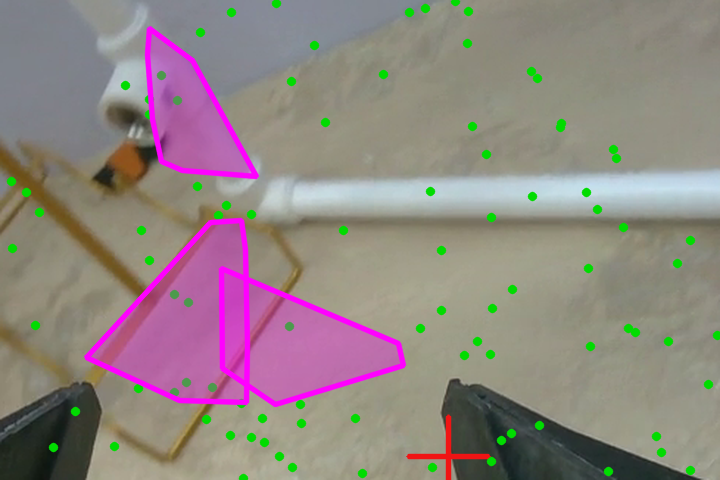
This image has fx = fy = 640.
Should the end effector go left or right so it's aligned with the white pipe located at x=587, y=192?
right
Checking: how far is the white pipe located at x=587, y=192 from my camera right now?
34.6cm
